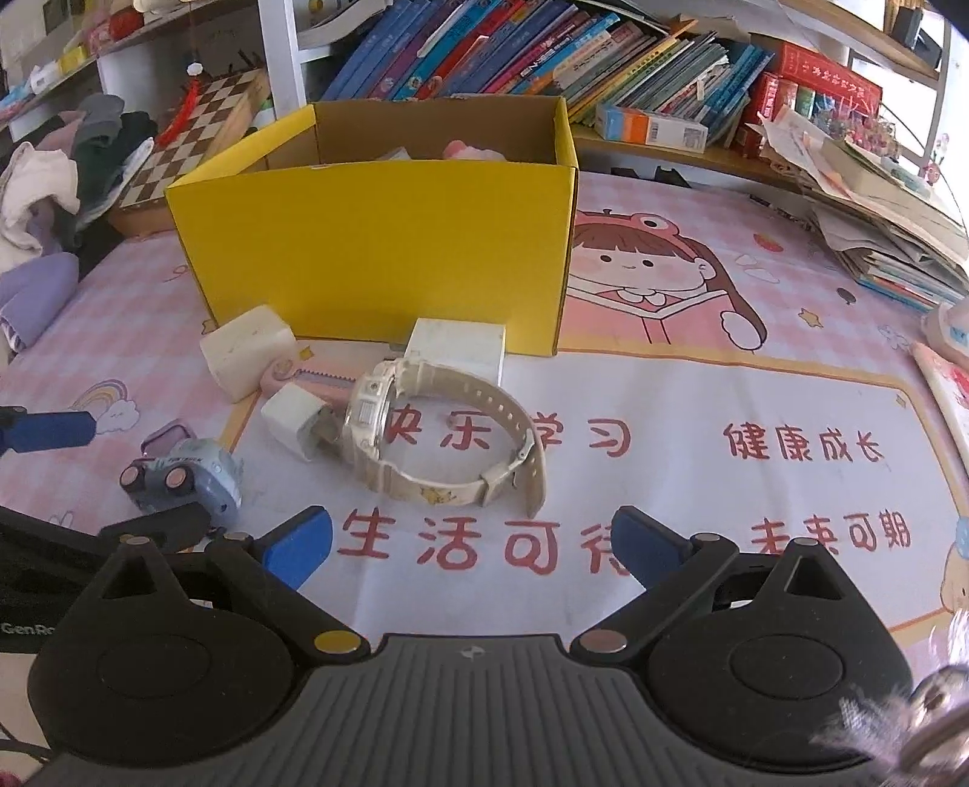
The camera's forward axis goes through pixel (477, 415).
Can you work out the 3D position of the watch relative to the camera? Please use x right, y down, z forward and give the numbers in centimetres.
(-4.6, 1.3, 18.1)
